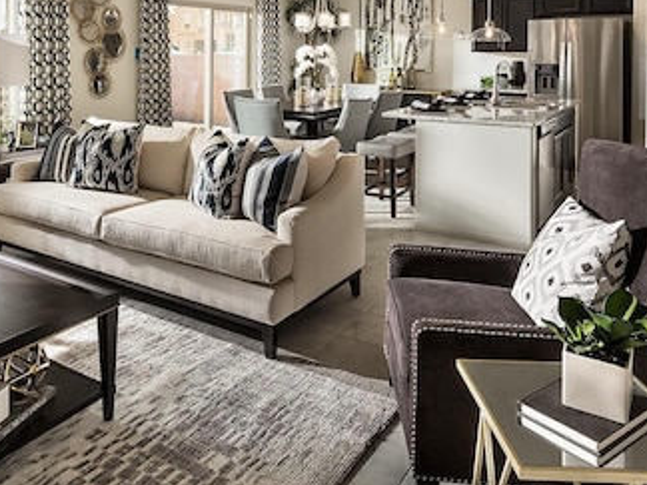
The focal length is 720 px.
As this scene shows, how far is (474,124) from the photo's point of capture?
204 inches

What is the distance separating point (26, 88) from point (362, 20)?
524 cm

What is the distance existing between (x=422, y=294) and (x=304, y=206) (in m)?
1.00

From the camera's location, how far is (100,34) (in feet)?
21.6

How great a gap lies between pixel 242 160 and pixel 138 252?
2.30 feet

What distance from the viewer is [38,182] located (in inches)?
172

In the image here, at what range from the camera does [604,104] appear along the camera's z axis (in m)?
7.83

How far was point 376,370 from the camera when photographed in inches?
122

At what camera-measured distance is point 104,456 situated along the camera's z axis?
2.37m

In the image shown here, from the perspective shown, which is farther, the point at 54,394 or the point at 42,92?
the point at 42,92

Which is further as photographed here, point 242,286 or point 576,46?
point 576,46

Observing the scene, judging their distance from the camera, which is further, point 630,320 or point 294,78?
point 294,78

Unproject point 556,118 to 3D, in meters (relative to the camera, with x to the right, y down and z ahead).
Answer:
(1.76, -0.96, 5.60)

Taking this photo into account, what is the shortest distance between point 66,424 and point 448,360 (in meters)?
1.42

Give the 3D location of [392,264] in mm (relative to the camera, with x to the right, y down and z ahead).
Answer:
(257, 79, 2784)

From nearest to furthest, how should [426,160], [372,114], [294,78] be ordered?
[426,160]
[372,114]
[294,78]

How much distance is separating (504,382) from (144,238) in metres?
2.22

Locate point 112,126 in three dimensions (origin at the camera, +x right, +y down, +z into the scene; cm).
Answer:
(-133, -73, 437)

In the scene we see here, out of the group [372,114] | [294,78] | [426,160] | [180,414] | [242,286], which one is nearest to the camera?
[180,414]

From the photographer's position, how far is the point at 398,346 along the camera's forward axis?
235 centimetres

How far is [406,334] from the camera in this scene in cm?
225

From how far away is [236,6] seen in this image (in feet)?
28.3

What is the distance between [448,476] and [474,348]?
37 centimetres
